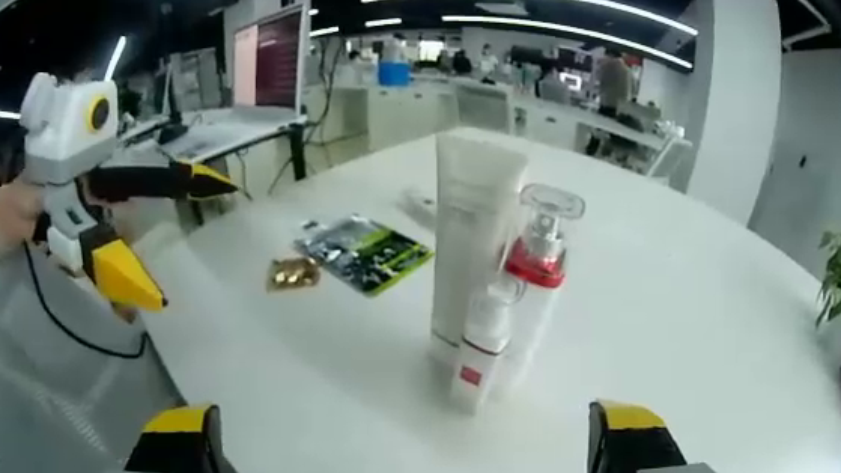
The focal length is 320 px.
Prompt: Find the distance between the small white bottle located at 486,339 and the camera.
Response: 18.1 centimetres

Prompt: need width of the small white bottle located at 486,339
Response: 2.7 centimetres

